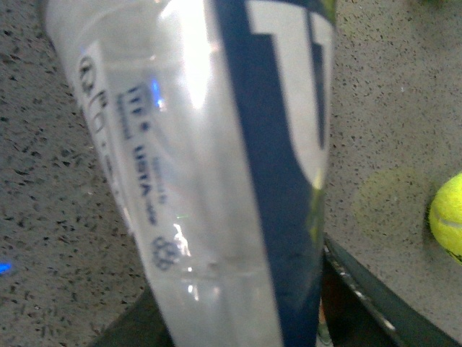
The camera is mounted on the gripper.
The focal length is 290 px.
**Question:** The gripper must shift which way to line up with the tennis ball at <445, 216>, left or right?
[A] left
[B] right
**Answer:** B

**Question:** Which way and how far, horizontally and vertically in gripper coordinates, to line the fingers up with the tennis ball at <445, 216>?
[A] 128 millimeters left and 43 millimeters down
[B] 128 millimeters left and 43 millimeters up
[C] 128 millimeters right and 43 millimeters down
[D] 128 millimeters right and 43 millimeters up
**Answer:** C

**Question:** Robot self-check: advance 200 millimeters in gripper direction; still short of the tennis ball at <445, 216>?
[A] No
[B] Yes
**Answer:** A

